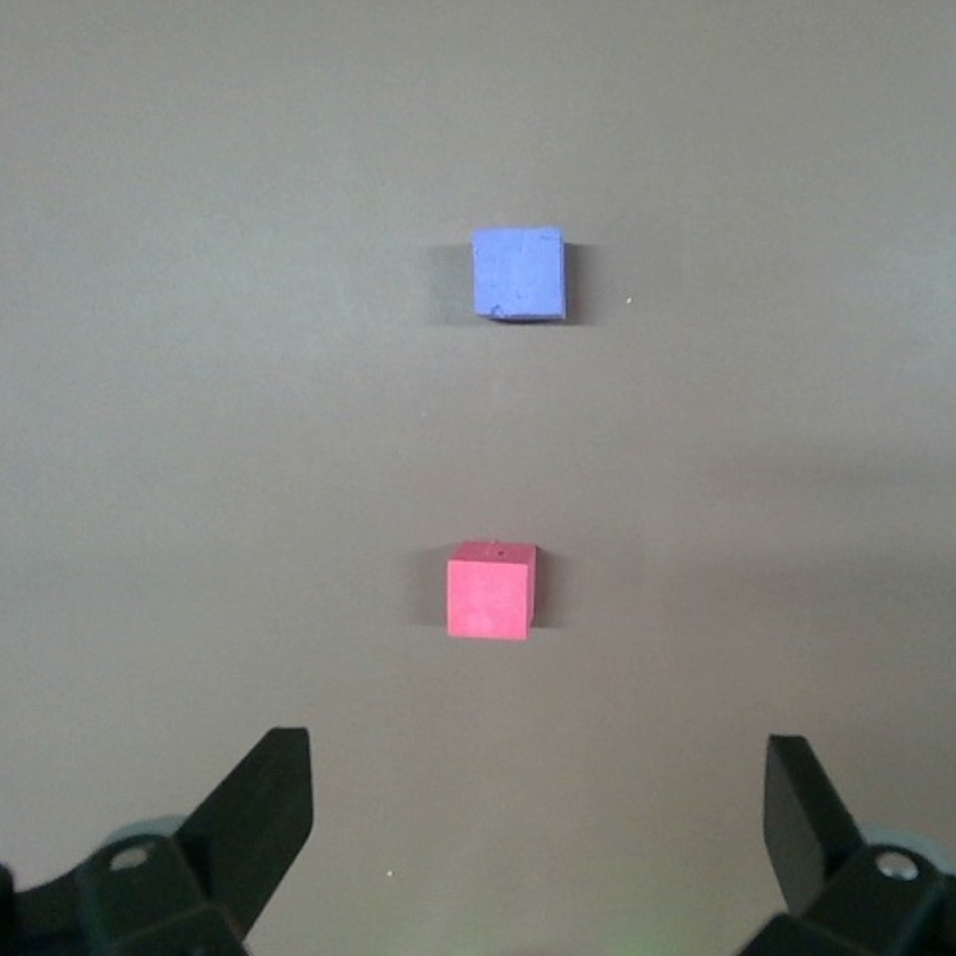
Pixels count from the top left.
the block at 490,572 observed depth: 57.1 cm
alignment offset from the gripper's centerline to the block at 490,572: 6.2 cm left; 3.7 cm down
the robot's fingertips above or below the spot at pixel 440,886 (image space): above
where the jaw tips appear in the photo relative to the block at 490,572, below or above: below
